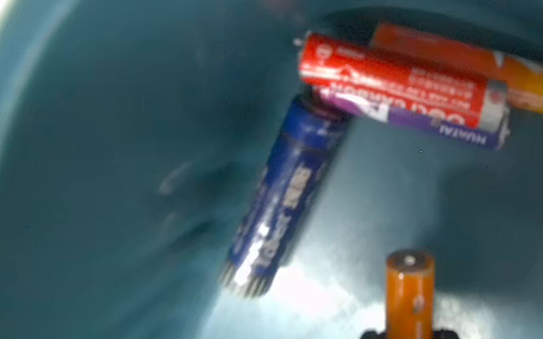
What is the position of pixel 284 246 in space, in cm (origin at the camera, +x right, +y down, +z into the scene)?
(0.5, 1.8, 11.3)

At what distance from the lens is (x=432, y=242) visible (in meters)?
0.105

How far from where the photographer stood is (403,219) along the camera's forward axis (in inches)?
4.19

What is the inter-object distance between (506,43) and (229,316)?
101 mm

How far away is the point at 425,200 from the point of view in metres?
0.103

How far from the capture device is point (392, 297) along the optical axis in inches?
3.44

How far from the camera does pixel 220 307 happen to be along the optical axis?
0.431 ft

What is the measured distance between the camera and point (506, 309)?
4.06 inches

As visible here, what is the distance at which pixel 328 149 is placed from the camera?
10.1cm

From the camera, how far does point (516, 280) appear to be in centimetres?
10.0

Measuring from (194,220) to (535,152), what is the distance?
0.083 metres

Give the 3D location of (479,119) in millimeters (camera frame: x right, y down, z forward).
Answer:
(42, -9, 78)

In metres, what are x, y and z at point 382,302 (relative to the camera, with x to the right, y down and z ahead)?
(0.030, 0.033, 0.115)

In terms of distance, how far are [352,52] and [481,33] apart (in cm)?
3.0

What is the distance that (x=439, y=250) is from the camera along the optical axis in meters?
0.105
